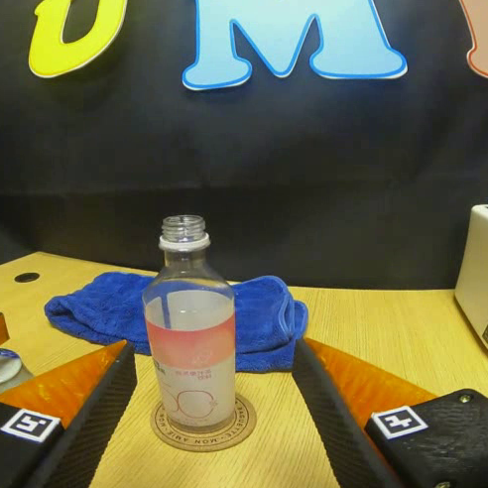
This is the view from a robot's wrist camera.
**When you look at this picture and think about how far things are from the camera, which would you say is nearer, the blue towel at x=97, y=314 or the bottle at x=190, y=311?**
the bottle

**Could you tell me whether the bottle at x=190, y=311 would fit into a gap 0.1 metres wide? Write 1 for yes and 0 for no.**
1

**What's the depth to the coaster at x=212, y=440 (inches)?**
about 7.8 inches

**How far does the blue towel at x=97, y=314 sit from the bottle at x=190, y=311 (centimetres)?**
about 27.2 centimetres

